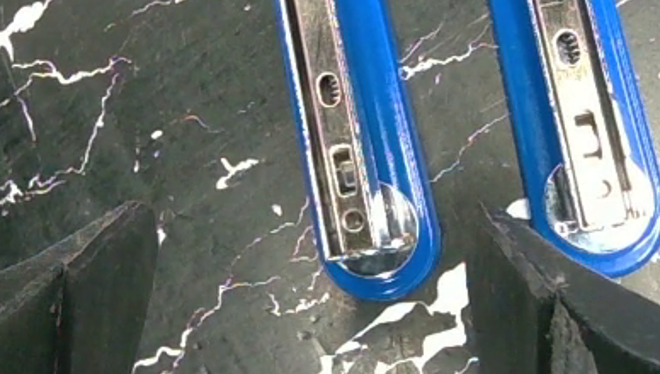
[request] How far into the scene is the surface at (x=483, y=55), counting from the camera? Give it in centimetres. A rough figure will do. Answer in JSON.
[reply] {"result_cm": 22}
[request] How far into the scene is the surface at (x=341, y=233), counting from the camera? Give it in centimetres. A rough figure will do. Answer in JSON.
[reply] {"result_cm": 20}
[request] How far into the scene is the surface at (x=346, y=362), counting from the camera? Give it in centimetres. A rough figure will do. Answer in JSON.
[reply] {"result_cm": 23}
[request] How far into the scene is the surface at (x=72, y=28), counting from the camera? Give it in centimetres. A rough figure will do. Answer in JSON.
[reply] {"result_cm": 26}
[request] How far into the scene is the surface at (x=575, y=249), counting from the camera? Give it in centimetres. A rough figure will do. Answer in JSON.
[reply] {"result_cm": 21}
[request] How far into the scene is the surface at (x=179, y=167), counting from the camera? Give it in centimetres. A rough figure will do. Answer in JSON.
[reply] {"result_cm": 25}
